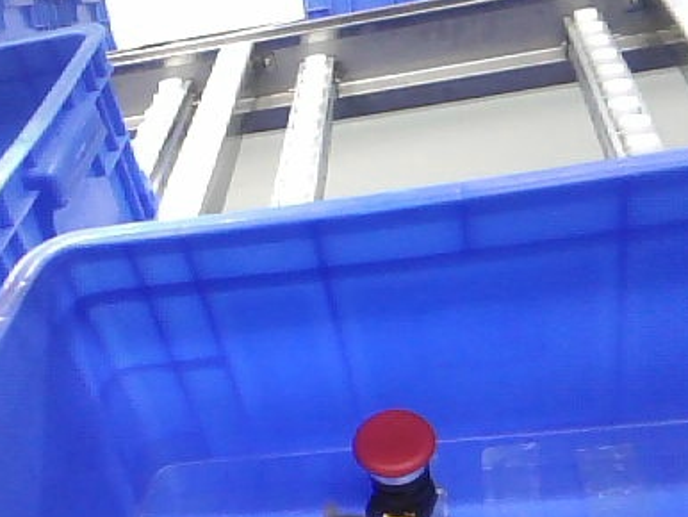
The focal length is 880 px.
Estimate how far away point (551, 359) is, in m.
0.451
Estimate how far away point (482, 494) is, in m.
0.469
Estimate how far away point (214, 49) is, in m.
1.058
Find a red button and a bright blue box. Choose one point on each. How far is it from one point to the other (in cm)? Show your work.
Red button: at (394, 443), depth ≈ 40.6 cm
Bright blue box: at (637, 344), depth ≈ 44.1 cm
Difference in the image plane ≈ 13.2 cm
Depth difference = 44.1 − 40.6 = 3.5 cm
Total distance = √(difference in the image plane² + depth difference²) = √(13.2² + 3.5²) = 13.7 cm
